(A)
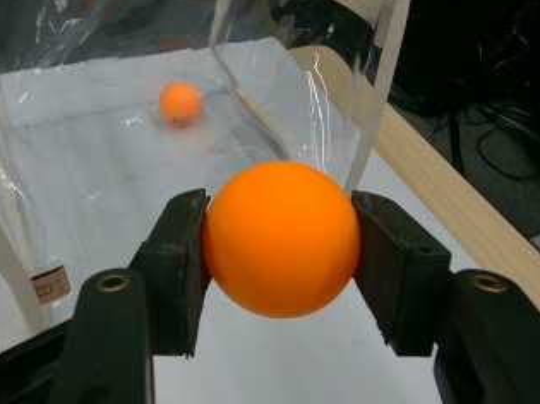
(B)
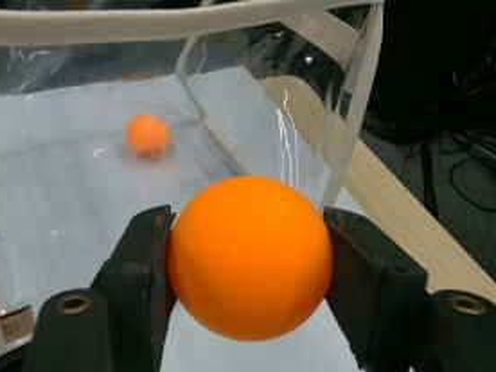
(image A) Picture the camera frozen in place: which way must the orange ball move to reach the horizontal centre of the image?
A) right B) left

A

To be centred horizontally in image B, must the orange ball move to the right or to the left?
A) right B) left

A

